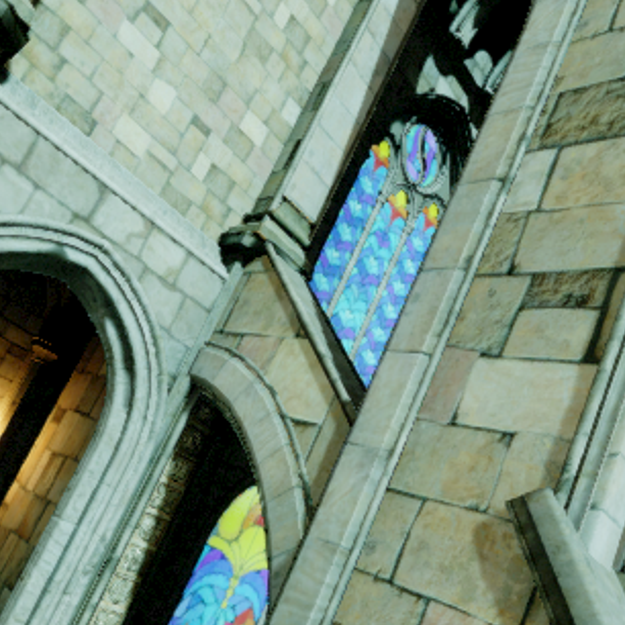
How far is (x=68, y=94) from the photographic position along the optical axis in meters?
7.68

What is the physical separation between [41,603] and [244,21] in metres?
7.61

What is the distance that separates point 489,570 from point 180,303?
5.16 m

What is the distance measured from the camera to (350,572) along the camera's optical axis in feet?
15.9

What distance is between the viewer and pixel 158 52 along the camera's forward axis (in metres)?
8.41

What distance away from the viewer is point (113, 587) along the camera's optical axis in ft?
23.6

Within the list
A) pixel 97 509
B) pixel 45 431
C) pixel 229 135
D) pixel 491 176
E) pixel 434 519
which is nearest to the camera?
pixel 434 519

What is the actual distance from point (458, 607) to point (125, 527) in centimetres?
453

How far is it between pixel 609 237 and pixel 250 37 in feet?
19.6

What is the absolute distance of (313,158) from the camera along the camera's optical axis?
9360 millimetres

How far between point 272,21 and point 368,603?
781cm

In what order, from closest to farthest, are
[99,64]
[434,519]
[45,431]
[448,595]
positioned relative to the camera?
[448,595] < [434,519] < [99,64] < [45,431]

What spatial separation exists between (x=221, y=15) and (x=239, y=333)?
4.10 meters

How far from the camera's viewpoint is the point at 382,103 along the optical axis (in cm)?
1079

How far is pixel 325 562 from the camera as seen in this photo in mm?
4998

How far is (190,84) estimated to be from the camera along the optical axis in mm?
8696

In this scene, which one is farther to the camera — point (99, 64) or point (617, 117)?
point (99, 64)

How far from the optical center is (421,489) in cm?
491

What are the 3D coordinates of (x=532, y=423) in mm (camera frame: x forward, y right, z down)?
(4621, 1588, 820)

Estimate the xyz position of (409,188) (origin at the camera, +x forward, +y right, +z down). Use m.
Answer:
(11.83, 1.70, -2.04)

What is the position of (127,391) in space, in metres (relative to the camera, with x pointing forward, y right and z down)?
(7.84, -2.21, 0.98)

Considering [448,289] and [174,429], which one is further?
[174,429]
